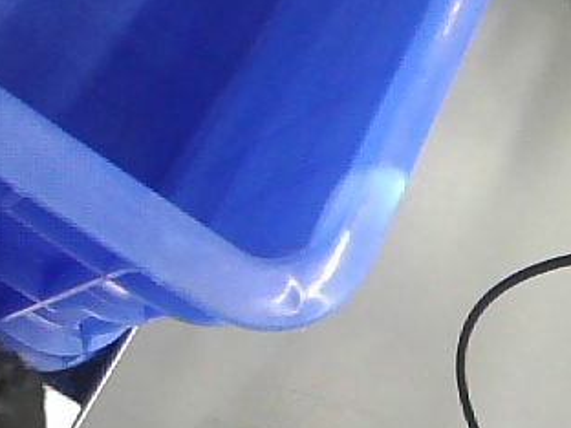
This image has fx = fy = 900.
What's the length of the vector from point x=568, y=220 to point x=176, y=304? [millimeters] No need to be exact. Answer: 1306
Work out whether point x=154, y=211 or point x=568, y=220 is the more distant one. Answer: point x=568, y=220
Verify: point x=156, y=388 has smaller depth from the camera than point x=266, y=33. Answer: no
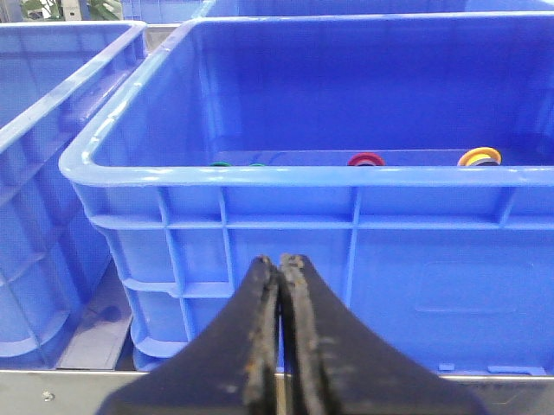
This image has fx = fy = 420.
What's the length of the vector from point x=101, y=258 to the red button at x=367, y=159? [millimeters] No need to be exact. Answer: 256
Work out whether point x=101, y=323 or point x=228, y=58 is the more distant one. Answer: point x=228, y=58
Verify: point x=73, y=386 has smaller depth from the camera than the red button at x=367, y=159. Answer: yes
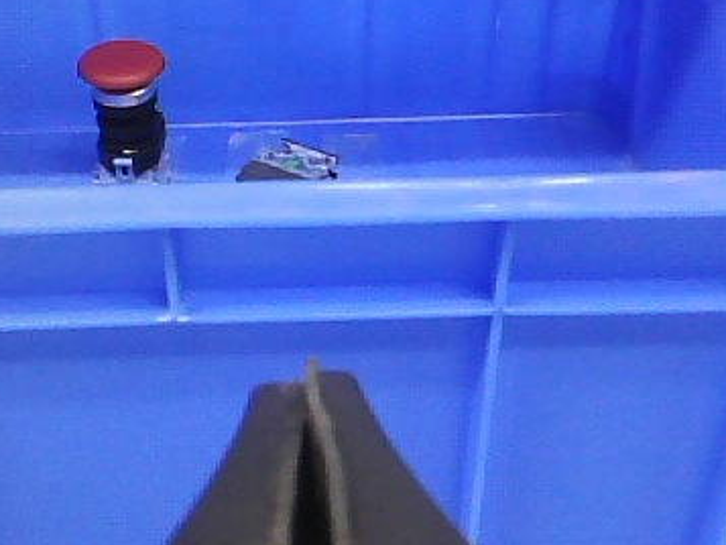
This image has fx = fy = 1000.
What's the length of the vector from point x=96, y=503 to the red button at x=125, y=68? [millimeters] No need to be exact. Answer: 234
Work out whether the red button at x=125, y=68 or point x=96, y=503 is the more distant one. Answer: red button at x=125, y=68
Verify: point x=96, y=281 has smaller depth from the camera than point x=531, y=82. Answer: yes
